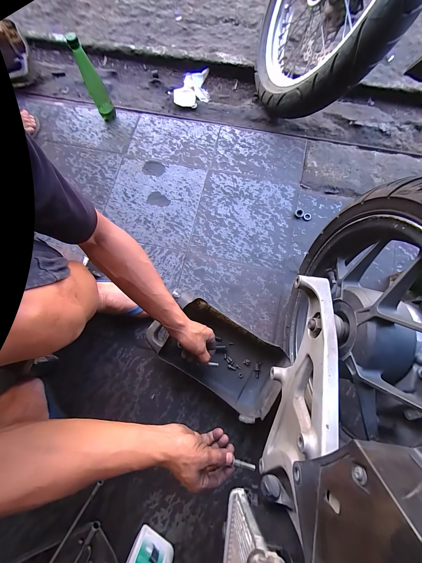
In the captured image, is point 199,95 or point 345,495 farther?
point 199,95

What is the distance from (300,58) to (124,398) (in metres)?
1.247

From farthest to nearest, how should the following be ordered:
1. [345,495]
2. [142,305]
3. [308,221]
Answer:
[308,221], [142,305], [345,495]

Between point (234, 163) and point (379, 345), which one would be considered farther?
point (234, 163)

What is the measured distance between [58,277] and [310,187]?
73.9cm

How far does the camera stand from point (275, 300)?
630mm

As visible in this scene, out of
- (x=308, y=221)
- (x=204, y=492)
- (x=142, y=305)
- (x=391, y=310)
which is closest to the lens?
(x=391, y=310)

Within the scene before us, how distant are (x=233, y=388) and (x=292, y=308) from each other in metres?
0.257

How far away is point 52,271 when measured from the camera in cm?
24.8

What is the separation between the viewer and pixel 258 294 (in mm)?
637

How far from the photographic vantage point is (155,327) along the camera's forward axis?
55.2 centimetres

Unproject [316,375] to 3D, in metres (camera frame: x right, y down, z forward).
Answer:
(0.159, 0.142, 0.336)

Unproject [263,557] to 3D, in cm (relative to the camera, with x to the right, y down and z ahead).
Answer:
(5.8, 30.6, 24.6)

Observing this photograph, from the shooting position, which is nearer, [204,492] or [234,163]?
[204,492]

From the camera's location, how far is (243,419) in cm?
48.3

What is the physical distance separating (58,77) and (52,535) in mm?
1439

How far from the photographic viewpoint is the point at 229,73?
0.884 m

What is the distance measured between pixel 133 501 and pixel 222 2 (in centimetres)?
185.6

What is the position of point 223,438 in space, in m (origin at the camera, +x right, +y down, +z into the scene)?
(0.023, 0.292, 0.413)

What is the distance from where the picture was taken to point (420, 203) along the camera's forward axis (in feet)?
0.833

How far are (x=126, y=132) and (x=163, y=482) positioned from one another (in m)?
1.046

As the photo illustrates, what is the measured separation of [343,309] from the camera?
0.372 metres

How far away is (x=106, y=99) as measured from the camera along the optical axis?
0.696 metres
